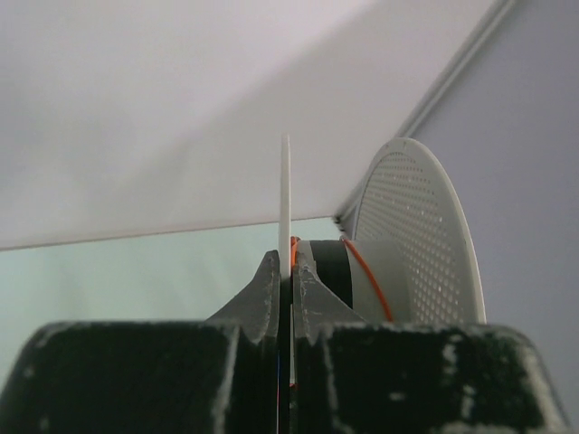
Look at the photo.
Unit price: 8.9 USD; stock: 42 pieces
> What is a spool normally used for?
Holding wound cable or filament
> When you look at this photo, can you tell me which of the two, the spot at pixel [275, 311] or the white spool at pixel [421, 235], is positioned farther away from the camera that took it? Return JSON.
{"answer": "white spool at pixel [421, 235]"}
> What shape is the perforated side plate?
It is a flat, round disc.
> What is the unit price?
8.9 USD
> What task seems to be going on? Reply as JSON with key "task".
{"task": "grasping or handling a spool"}
